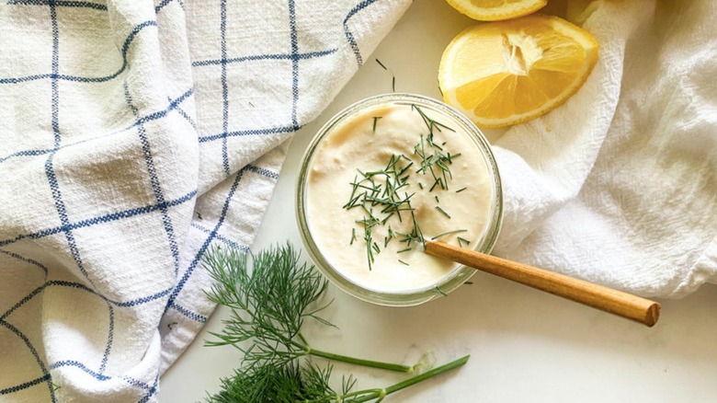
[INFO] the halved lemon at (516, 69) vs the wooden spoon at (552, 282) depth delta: 6.8 cm.
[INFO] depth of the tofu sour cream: 43.6 cm.
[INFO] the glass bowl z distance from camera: 43.3 cm.
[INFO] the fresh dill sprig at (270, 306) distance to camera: 46.7 cm.
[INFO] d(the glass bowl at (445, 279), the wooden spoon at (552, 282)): 5.8 cm.
